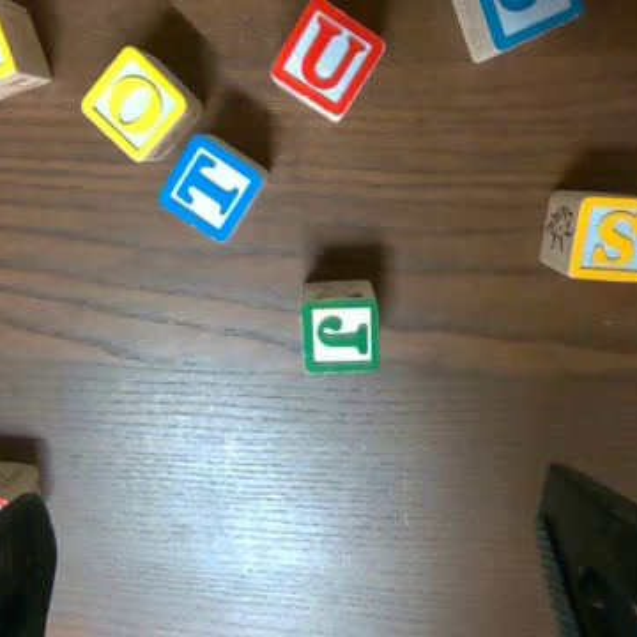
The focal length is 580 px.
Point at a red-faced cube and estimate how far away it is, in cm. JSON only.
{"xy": [330, 53], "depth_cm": 19.7}
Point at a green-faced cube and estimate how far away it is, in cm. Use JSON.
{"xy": [338, 308], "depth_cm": 22.3}
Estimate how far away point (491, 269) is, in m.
0.244
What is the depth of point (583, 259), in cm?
21.0
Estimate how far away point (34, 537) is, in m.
0.091
